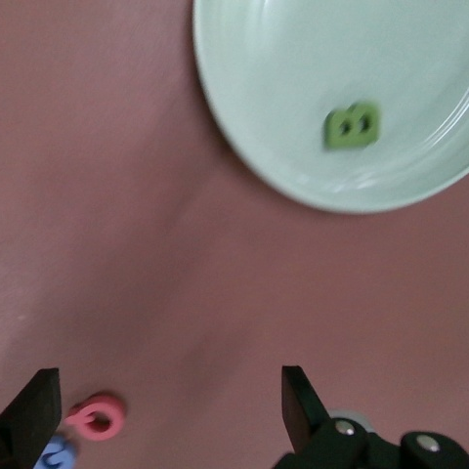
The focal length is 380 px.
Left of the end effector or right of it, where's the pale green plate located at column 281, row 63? right
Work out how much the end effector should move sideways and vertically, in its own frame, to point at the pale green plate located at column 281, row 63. right by 6.0 cm, up by 15.1 cm
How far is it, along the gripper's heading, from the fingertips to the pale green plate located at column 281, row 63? 6.6 cm
